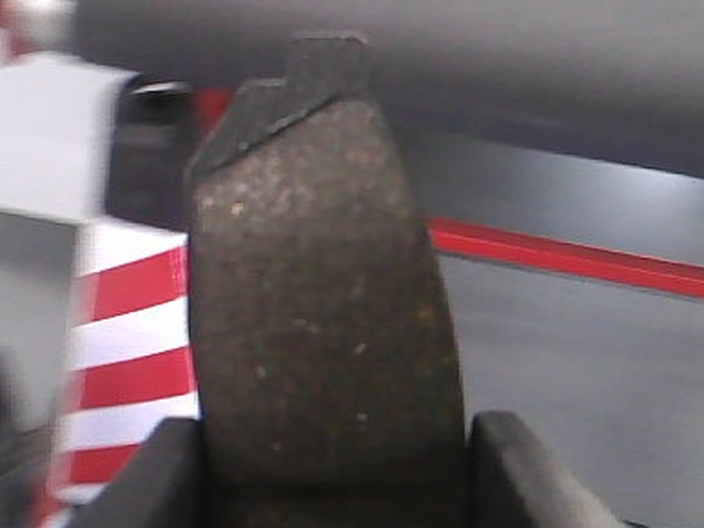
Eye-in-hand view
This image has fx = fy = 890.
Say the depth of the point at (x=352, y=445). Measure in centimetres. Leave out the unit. 11.3
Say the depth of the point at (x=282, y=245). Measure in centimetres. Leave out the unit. 11.0
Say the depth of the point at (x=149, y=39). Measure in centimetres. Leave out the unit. 73.7
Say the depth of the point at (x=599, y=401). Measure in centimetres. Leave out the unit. 158.6
